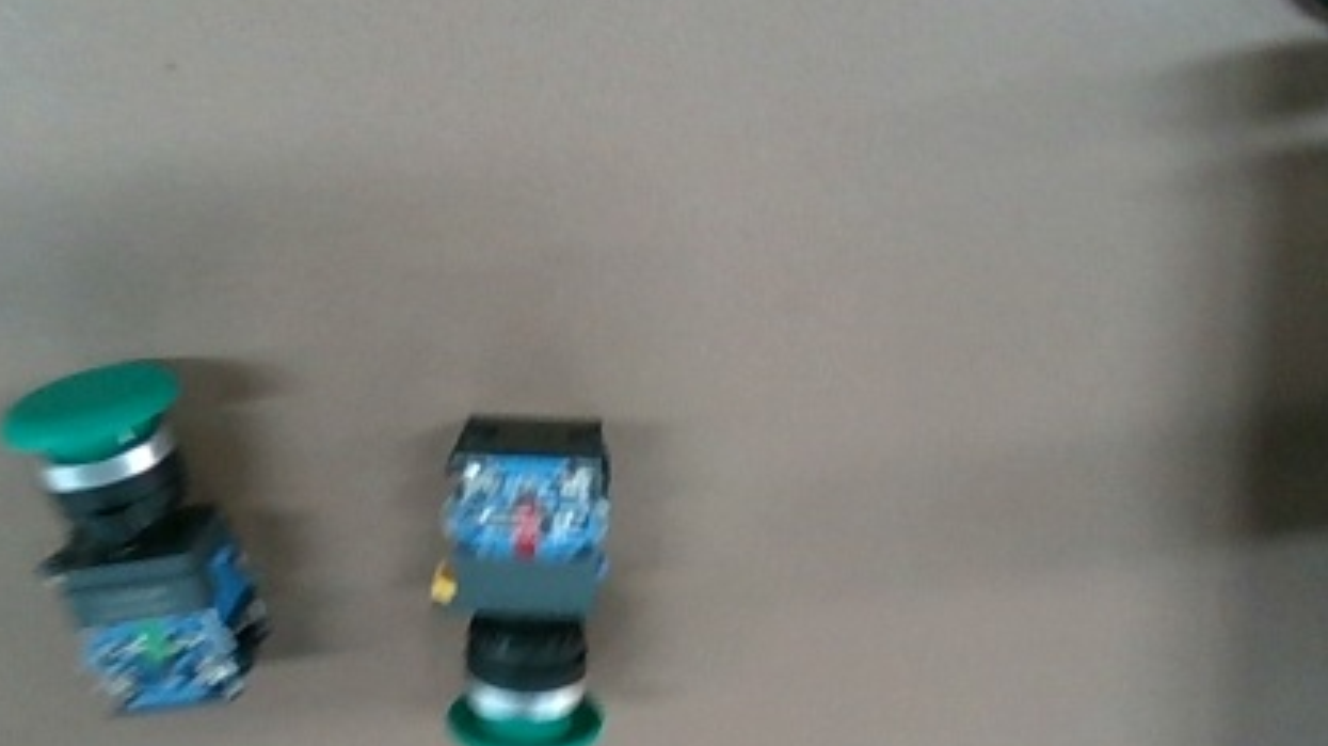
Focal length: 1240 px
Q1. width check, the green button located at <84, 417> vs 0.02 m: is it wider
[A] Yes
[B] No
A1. [A]

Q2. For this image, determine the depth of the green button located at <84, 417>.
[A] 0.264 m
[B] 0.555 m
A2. [A]

